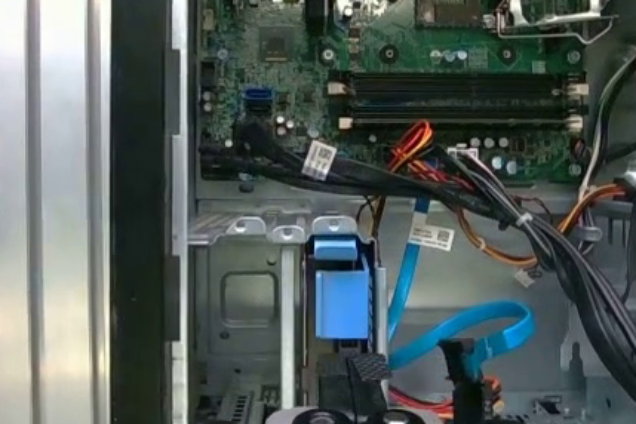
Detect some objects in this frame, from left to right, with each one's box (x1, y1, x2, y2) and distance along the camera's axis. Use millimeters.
blue plastic latch: [311, 237, 359, 262]; 225 mm
blue plastic latch: [316, 270, 371, 339]; 229 mm

